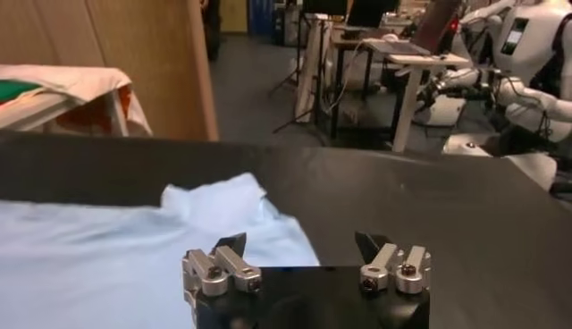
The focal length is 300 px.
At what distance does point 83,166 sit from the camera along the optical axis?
53.7 centimetres

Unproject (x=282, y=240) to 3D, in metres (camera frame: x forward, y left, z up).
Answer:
(0.389, 0.006, -0.095)

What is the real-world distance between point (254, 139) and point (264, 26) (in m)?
5.009

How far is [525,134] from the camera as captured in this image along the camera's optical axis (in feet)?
5.739

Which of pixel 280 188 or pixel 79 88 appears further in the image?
pixel 79 88

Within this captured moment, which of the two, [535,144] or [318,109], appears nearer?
[535,144]

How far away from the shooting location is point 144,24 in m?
1.666

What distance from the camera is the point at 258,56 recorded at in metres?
5.093

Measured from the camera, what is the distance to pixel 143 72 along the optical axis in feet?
5.861

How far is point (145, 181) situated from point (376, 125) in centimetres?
253.2

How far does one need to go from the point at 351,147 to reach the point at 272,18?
16.530 feet

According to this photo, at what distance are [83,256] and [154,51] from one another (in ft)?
5.592

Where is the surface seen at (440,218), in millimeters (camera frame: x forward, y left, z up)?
(434, -228, -74)

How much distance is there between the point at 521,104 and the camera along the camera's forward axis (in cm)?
126.4

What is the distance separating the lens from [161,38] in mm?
1743

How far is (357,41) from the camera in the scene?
2.058 m

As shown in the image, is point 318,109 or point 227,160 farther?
point 318,109

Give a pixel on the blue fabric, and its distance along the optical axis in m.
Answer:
(134, 250), 0.371 m
